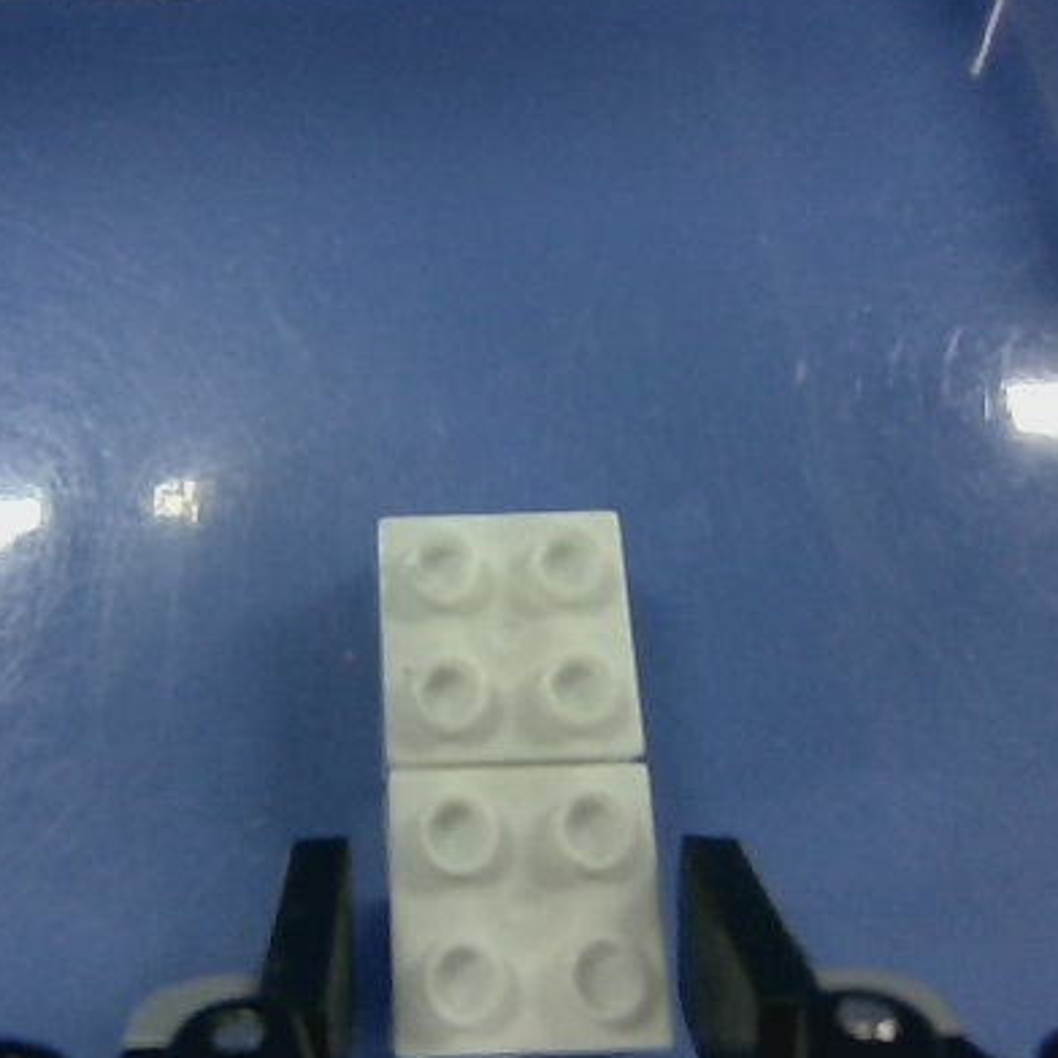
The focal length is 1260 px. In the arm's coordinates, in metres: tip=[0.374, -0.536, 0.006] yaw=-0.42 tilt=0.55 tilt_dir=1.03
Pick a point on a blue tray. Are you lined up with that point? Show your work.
Blue tray: at (39, 296)
Going straight down, the gripper lands at: (514, 913)
Offset right in the picture ≈ -0.071 m
Offset up in the picture ≈ 0.092 m
Picture right, in the arm's axes = (cos(yaw), sin(yaw)) = (cos(-0.42), sin(-0.42)) = (0.913, -0.408)
Picture up, in the arm's axes = (-sin(yaw), cos(yaw)) = (0.408, 0.913)
Move = offset right × picture right + offset up × picture up = -0.071 × (0.913, -0.408) + 0.092 × (0.408, 0.913) = (-0.027, 0.113) m
Target = tip + move = (0.374, -0.536) + (-0.027, 0.113) = (0.347, -0.423) m
Length of the move = √((-0.027)² + 0.113²) = 0.116 m
Lined up (within 0.02 m)? 0.116 ≥ 0.02, so no
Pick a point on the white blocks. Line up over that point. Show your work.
White blocks: at (512, 704)
Going straight down, the gripper lands at: (514, 913)
Offset right in the picture ≈ -0.002 m
Offset up in the picture ≈ 0.023 m
Picture right, in the arm's axes = (cos(yaw), sin(yaw)) = (cos(-0.42), sin(-0.42)) = (0.913, -0.408)
Picture up, in the arm's axes = (-sin(yaw), cos(yaw)) = (0.408, 0.913)
Move = offset right × picture right + offset up × picture up = -0.002 × (0.913, -0.408) + 0.023 × (0.408, 0.913) = (0.008, 0.022) m
Target = tip + move = (0.374, -0.536) + (0.008, 0.022) = (0.382, -0.514) m
Length of the move = √(0.008² + 0.022²) = 0.023 m
Lined up already (within 0.02 m)? 0.023 ≥ 0.02, so no
